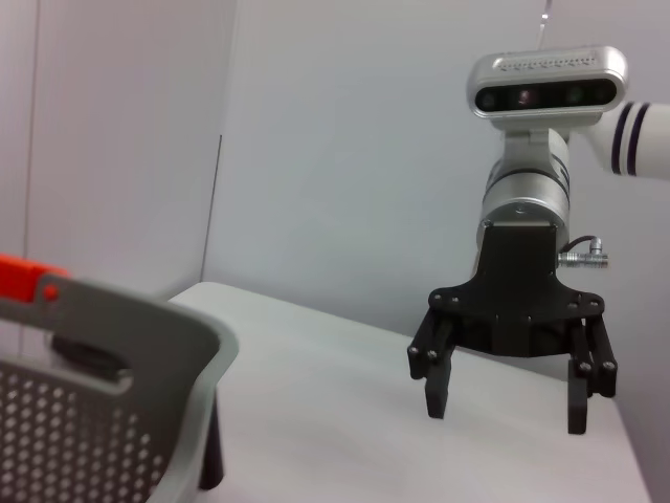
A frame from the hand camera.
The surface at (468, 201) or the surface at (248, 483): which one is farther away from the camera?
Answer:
I think the surface at (468, 201).
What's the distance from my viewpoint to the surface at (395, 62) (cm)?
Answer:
Somewhere near 80.1cm.
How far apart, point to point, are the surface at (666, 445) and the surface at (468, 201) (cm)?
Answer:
42.1cm
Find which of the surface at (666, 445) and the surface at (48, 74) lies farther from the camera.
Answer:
The surface at (666, 445) is farther.
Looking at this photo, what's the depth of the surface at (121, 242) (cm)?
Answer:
Roughly 70.1cm from the viewpoint.
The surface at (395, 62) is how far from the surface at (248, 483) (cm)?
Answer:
The distance is about 53.3cm.
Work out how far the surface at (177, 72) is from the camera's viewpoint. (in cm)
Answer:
It's about 72.7cm away.
